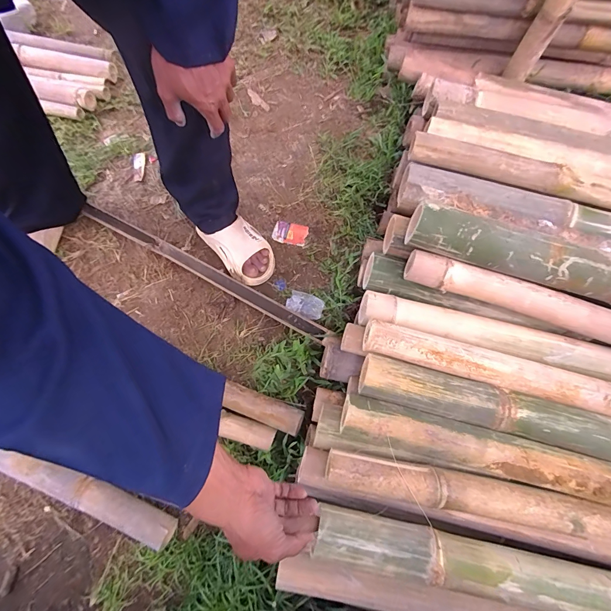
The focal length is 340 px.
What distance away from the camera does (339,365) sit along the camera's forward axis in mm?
608

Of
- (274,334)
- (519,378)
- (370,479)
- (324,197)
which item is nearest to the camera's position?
(370,479)

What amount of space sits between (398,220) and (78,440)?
53.9 centimetres

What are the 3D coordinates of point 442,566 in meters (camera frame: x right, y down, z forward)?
(0.162, 0.308, 0.396)

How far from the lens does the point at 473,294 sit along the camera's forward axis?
54.6 cm

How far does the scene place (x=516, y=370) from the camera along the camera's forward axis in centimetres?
50.9

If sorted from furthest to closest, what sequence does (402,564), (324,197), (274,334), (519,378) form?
(324,197), (274,334), (519,378), (402,564)

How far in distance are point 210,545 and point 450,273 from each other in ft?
2.08

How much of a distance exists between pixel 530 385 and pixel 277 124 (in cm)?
96.5

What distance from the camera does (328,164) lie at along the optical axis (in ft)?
3.06

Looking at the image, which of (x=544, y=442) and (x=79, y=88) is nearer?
(x=544, y=442)

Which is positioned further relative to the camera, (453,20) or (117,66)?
(117,66)

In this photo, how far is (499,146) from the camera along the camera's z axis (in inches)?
24.57

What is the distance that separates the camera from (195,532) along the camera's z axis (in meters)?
0.62

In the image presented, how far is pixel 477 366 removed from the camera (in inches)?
20.01

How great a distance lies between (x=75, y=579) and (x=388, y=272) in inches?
30.77

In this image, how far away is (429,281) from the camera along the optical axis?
21.50 inches

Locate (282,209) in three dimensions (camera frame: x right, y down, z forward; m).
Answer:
(-0.060, -0.256, 0.894)

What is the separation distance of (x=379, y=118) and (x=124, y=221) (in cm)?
78.6

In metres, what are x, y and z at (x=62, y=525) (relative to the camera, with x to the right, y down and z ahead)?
(-0.456, 0.412, 0.630)

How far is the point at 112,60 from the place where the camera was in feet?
3.57

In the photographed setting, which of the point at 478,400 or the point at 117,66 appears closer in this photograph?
the point at 478,400

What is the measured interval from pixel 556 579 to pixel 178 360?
0.51 meters
